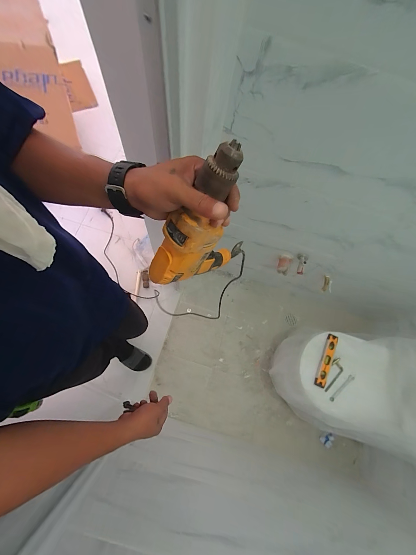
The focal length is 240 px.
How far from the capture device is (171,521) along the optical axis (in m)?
0.520

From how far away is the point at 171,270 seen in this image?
14.16 inches

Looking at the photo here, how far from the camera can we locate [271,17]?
429mm

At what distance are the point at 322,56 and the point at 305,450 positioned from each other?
150.5cm

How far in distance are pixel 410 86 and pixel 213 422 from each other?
1365 mm

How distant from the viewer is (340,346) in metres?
1.009

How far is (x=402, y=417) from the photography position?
2.853 feet

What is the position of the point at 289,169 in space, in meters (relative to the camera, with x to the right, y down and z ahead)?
(0.219, -0.292, 0.643)

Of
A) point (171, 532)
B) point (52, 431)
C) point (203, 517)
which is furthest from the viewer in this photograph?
point (203, 517)

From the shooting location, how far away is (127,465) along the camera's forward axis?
2.228ft

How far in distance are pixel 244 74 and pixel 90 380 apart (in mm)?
894

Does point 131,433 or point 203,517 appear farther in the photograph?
point 203,517

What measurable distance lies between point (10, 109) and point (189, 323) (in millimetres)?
1834

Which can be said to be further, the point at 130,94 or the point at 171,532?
the point at 171,532

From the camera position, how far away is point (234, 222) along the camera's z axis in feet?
3.115

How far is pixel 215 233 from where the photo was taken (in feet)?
1.023

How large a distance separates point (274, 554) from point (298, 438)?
2.645ft

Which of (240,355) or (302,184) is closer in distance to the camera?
(302,184)

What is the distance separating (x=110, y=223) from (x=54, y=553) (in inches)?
55.51

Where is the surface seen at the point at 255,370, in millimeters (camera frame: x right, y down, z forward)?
(267, 518, 1322)

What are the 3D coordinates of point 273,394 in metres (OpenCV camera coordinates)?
(0.354, 0.628, 1.278)

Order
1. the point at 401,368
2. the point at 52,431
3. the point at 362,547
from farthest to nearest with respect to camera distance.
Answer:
the point at 401,368 > the point at 362,547 > the point at 52,431

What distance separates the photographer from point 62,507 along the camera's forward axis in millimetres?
446
